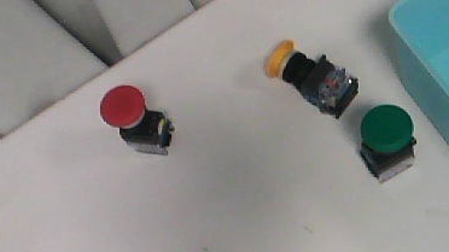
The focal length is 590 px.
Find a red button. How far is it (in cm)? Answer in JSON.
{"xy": [122, 105], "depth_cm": 48.1}
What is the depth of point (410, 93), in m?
0.504
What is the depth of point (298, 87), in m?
0.517
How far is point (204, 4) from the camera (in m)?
0.591
